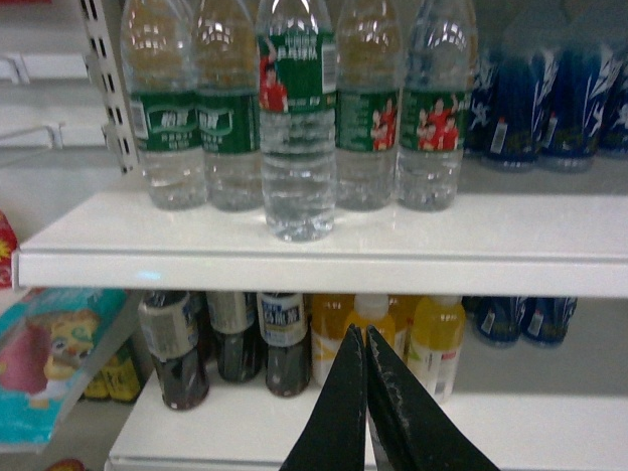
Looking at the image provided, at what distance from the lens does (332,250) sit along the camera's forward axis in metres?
0.340

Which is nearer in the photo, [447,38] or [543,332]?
[447,38]

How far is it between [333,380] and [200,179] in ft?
1.212

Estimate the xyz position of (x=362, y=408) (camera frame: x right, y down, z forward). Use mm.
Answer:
(9, 30, 70)

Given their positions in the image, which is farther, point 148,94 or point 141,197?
point 141,197

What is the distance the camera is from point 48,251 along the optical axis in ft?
1.162

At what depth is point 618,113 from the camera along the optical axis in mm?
539

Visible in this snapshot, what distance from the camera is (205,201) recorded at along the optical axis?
429 mm

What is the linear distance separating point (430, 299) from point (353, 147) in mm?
227

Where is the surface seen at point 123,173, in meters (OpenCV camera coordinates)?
(-0.324, -0.105, 0.690)

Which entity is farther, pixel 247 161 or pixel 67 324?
pixel 67 324

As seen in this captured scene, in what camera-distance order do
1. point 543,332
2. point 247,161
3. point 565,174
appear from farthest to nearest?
point 543,332
point 565,174
point 247,161

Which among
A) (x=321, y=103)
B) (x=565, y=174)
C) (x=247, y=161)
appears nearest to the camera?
(x=321, y=103)

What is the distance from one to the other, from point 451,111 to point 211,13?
0.731ft

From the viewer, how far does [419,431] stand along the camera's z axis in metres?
0.064

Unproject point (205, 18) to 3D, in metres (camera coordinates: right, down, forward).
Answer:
(-0.092, -0.184, 0.347)

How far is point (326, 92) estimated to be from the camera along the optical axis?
0.978 feet

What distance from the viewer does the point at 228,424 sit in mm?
523

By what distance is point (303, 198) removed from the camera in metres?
0.337

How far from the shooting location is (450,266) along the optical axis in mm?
327

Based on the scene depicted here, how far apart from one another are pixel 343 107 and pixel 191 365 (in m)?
0.370

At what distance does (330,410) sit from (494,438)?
54.1cm

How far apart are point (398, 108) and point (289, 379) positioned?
1.226 feet
